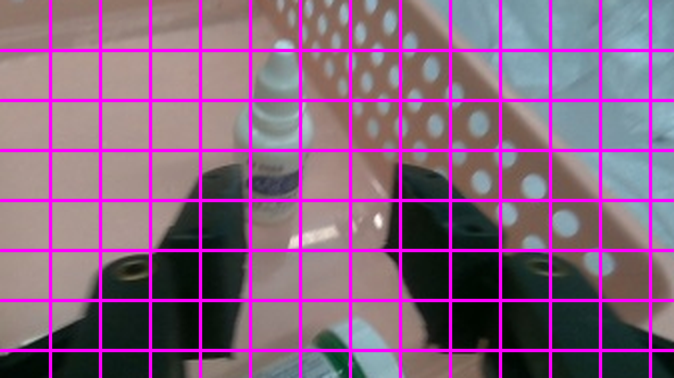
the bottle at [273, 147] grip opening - 1.1in
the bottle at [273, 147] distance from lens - 6.2in
